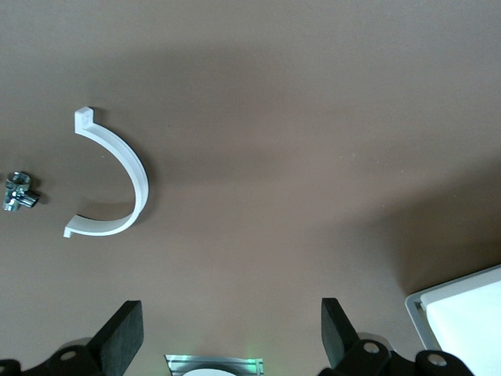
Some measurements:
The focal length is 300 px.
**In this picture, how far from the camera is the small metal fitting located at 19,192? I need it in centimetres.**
I'd estimate 40.0 cm.

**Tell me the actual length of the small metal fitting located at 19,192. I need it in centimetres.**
Best guess, 4.6 cm.

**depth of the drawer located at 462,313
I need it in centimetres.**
Estimated at 42.5 cm.

